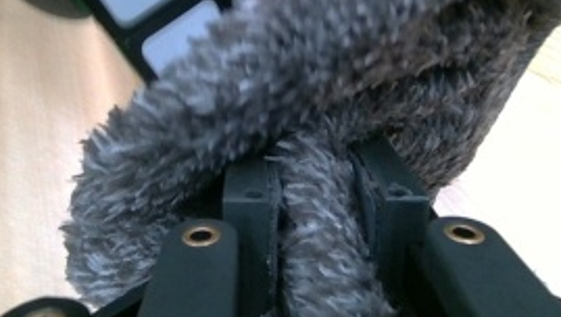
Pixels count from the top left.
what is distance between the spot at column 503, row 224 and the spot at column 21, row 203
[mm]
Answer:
around 186 millimeters
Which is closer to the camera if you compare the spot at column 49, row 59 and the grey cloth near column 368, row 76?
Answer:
the grey cloth near column 368, row 76
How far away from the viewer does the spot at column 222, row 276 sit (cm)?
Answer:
around 6.2 centimeters
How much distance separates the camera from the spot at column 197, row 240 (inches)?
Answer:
around 2.8 inches
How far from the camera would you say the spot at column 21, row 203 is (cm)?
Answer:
around 17.9 centimeters
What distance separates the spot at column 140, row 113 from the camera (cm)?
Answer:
around 7.6 centimeters
